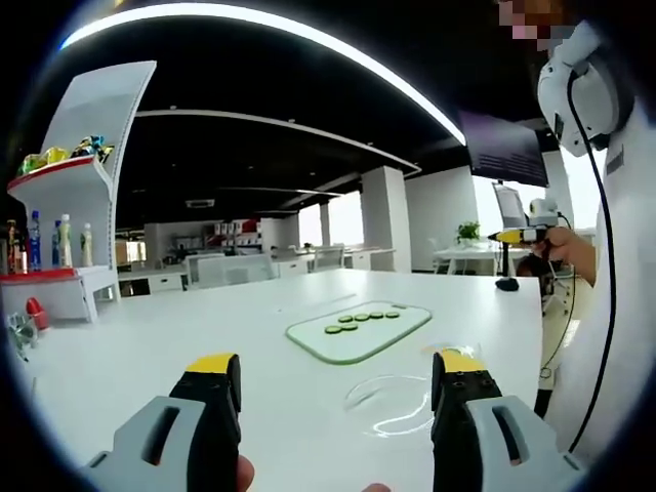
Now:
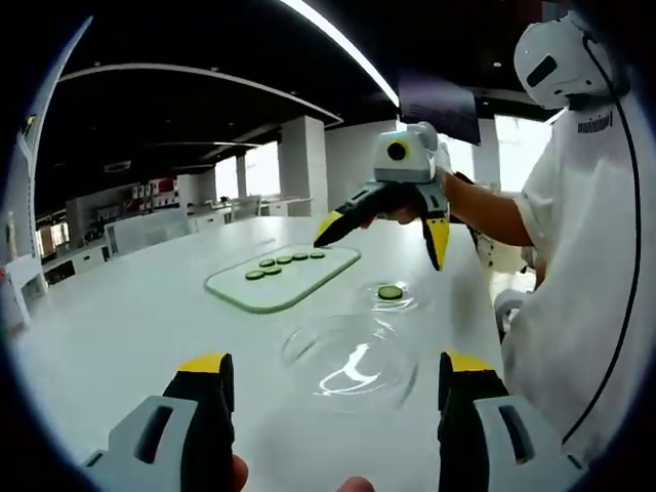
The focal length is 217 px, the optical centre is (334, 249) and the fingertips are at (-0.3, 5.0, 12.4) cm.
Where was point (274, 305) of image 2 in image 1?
[347, 359]
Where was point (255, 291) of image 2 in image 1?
[332, 344]
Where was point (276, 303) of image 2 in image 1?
[349, 357]
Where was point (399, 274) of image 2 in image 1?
[464, 336]
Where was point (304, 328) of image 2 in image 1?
[371, 380]
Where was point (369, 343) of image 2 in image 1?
[426, 397]
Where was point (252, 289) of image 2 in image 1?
[330, 342]
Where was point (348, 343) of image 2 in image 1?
[408, 396]
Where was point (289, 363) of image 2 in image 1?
[349, 407]
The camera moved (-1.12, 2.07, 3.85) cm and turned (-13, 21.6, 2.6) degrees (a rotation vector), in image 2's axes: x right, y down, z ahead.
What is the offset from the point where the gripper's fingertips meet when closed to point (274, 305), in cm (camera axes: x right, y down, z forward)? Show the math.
In image 1: (347, 359)
Lens distortion: small
Corrected for the turn = (347, 359) rotated by (13, -21.6, -2.6) degrees = (269, 307)
Parallax in x = 269 - 274 = -5 px, too small to triangulate
Estimated depth ≈ 25.9 cm
Right of the camera ≈ -7.6 cm
Down from the camera ≈ 7.1 cm
Offset = (right, down, depth) - fingertips = (-7.6, 7.1, 25.9) - (-0.3, 5.0, 12.4) = (-7.3, 2.1, 13.5) cm
Between the fingers? no
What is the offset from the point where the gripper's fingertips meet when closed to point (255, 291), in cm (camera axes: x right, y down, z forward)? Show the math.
In image 1: (332, 344)
Lens distortion: small
Corrected for the turn = (332, 344) rotated by (13, -21.6, -2.6) degrees = (252, 296)
Parallax in y = 296 - 291 = 5 px, too small to triangulate
Estimated depth ≈ 29.9 cm
Right of the camera ≈ -11.6 cm
Down from the camera ≈ 6.2 cm
Offset = (right, down, depth) - fingertips = (-11.6, 6.2, 29.9) - (-0.3, 5.0, 12.4) = (-11.3, 1.2, 17.5) cm
Between the fingers? no
